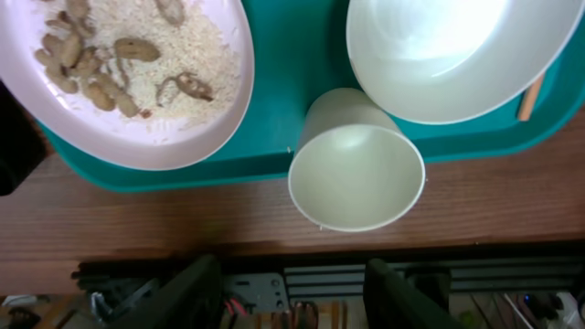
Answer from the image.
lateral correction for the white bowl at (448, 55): right
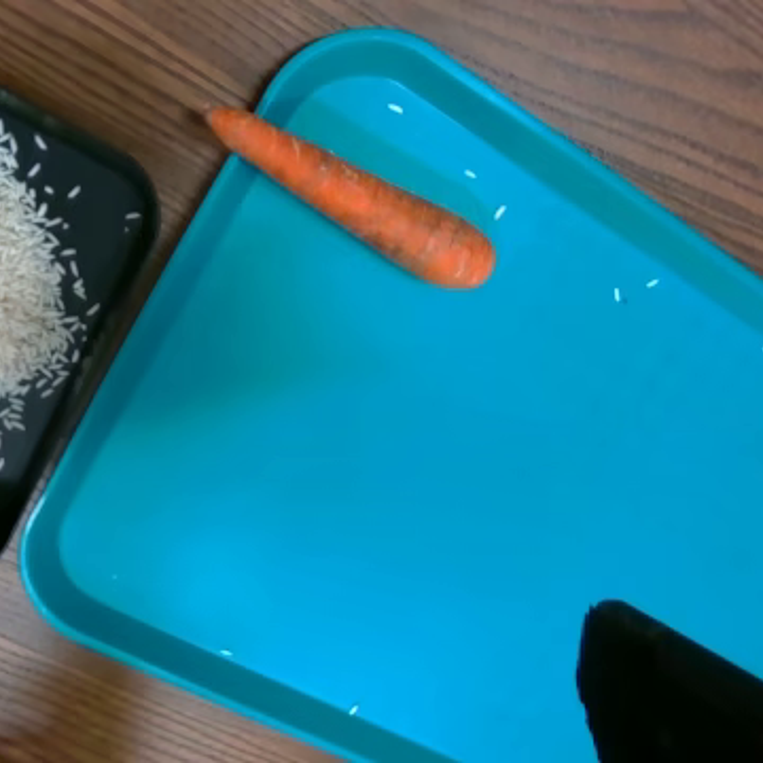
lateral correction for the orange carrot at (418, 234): right
